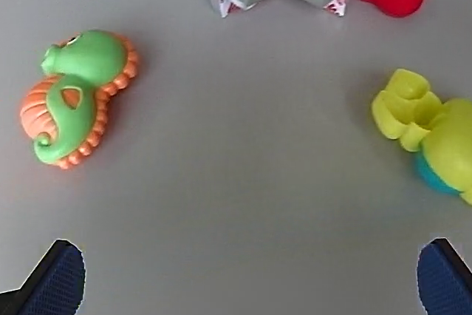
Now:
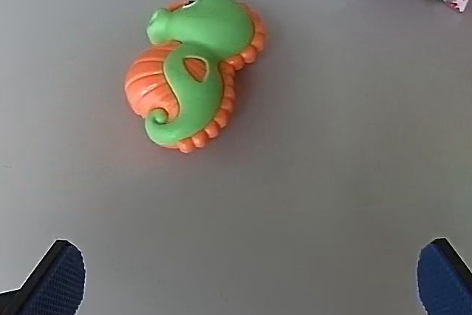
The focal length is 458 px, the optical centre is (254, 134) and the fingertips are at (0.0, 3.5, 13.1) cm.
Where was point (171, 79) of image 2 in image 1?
[52, 108]
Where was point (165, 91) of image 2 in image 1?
[47, 118]
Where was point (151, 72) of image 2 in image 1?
[38, 102]
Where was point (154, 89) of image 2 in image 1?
[40, 117]
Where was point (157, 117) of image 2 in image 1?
[42, 140]
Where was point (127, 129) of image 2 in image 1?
[26, 151]
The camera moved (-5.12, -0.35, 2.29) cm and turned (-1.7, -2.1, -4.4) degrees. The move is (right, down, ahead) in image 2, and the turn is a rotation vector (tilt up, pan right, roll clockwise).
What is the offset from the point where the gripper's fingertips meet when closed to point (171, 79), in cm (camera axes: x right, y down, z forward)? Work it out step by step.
Same point in image 1: (52, 108)
Lens distortion: too large to triangulate
Estimated depth: about 16.9 cm
Right of the camera = (x - centre x) * depth / focal length = (171 - 254) * 16.9 / 458 = -3.1 cm
Down from the camera = (y - centre y) * depth / focal length = (79 - 134) * 16.9 / 458 = -2.0 cm
From the fingertips = (right, down, depth) - fingertips = (-3.1, -2.0, 16.9) - (0.0, 3.5, 13.1) = (-3.1, -5.5, 3.8) cm
Between the fingers? no
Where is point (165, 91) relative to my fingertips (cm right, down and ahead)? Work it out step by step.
Same point in image 1: (47, 118)
Lens distortion: too large to triangulate
Estimated depth: about 16.9 cm
Right of the camera = (x - centre x) * depth / focal length = (165 - 254) * 16.9 / 458 = -3.3 cm
Down from the camera = (y - centre y) * depth / focal length = (91 - 134) * 16.9 / 458 = -1.6 cm
From the fingertips = (right, down, depth) - fingertips = (-3.3, -1.6, 16.9) - (0.0, 3.5, 13.1) = (-3.3, -5.1, 3.8) cm
Between the fingers? no
